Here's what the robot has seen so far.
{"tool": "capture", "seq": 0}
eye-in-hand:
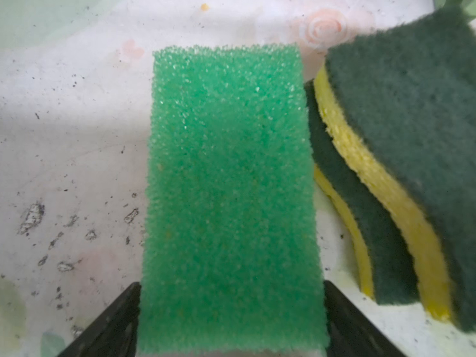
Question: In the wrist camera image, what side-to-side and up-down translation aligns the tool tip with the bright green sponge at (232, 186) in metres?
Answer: Right 0.001 meters, then up 0.046 meters

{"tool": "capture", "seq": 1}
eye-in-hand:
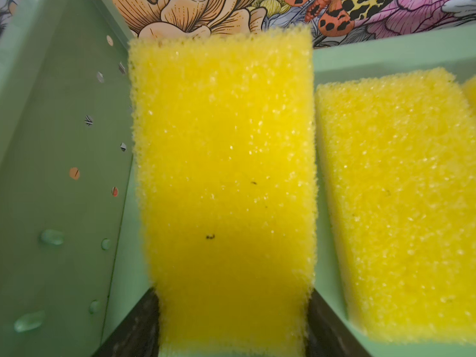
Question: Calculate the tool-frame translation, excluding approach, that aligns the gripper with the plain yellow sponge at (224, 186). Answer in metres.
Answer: Left 0.002 meters, then up 0.051 meters

